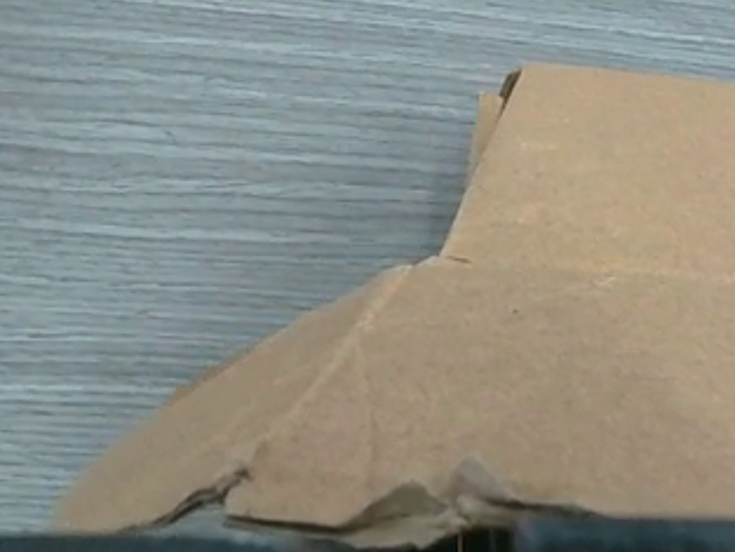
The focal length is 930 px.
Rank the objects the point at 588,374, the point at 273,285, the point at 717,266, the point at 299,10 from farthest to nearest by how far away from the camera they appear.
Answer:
the point at 299,10 → the point at 273,285 → the point at 717,266 → the point at 588,374

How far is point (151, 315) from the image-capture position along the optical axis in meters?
0.206

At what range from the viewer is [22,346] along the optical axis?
0.202 metres

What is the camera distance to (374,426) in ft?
0.267

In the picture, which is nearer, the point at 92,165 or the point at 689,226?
the point at 689,226

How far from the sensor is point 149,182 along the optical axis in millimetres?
217

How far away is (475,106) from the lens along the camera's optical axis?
0.228 meters

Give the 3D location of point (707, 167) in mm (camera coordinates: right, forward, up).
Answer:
(49, 129, 16)

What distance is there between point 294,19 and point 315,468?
176 millimetres

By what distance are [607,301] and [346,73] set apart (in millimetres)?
150

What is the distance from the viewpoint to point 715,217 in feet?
0.384

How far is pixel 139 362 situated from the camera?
202 mm

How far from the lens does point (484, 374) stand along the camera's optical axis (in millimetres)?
84

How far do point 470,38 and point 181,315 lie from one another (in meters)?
0.100

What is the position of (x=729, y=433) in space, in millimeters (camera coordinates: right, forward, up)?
(30, 74, -13)

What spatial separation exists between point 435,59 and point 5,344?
0.390ft

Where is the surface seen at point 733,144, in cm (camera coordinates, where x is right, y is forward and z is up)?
(5.6, 13.5, 2.0)

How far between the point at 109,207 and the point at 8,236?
0.071ft

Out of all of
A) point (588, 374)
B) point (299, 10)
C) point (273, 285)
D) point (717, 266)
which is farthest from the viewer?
point (299, 10)

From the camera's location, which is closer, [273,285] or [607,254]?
[607,254]

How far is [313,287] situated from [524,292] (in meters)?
0.119

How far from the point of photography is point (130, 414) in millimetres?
198
